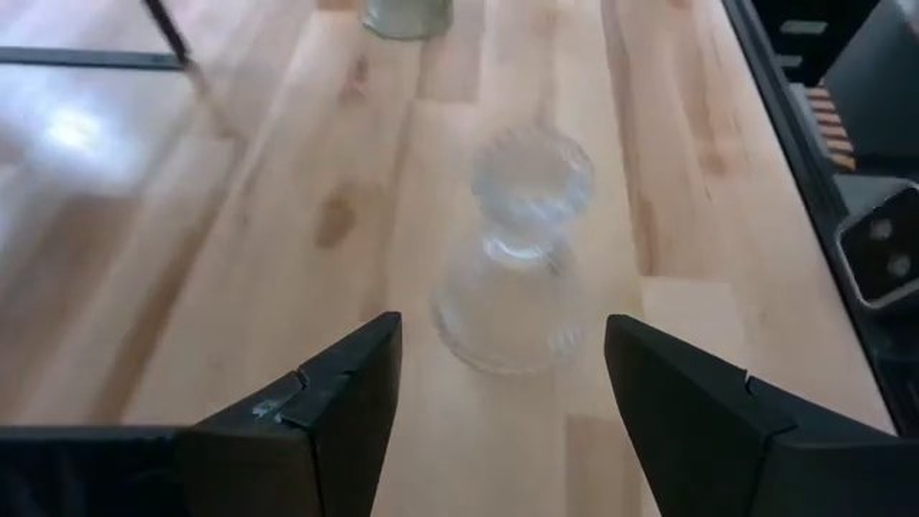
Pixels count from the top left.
Prompt: hmm, the black stand at 122,58... left of my hand or right?
Response: Left.

Prompt: How far is the black stand at 122,58 in front of your fingers, counting only the gripper's forward direction?
Response: Approximately 10.5 inches.

Prompt: Which way, up or down in the wrist camera picture, should the jaws move so they point straight at the black stand at 122,58?
Response: Up.

